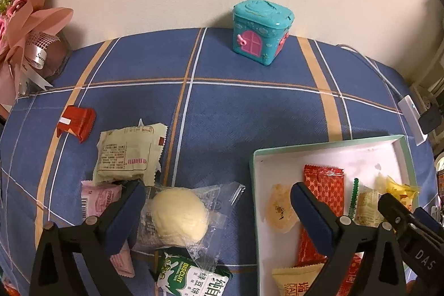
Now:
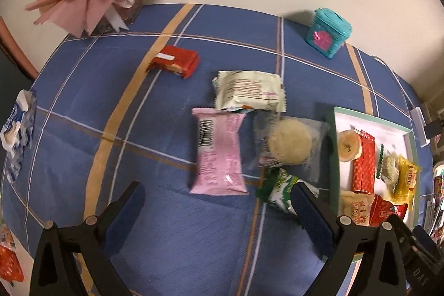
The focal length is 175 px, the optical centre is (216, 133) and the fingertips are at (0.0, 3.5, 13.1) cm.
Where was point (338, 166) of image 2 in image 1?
[258, 245]
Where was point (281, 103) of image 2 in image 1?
[150, 172]
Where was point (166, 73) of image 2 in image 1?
[71, 136]
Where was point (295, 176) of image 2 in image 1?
[183, 262]
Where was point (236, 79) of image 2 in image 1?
[104, 146]
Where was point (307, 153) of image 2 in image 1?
[199, 234]
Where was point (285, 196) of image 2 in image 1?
[173, 284]
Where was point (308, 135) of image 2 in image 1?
[201, 209]
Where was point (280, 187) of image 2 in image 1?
[164, 274]
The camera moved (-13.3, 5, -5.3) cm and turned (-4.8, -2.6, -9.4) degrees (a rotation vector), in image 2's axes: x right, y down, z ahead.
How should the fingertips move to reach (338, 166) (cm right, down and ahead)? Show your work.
Same point in image 1: (258, 245)
Lens distortion: too large to triangulate
Depth by eye ≈ 18.7 cm
Right of the camera ≈ 16.0 cm
Down from the camera ≈ 4.4 cm
Offset = (right, down, depth) - fingertips = (16.0, 4.4, 18.7) - (0.0, 3.5, 13.1) = (16.0, 0.9, 5.6) cm
Between the fingers? no
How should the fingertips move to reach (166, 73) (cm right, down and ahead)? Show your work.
Same point in image 1: (71, 136)
Lens distortion: too large to triangulate
Depth by eye ≈ 26.6 cm
Right of the camera ≈ -8.2 cm
Down from the camera ≈ -9.9 cm
Offset = (right, down, depth) - fingertips = (-8.2, -9.9, 26.6) - (0.0, 3.5, 13.1) = (-8.2, -13.4, 13.5) cm
Between the fingers? no
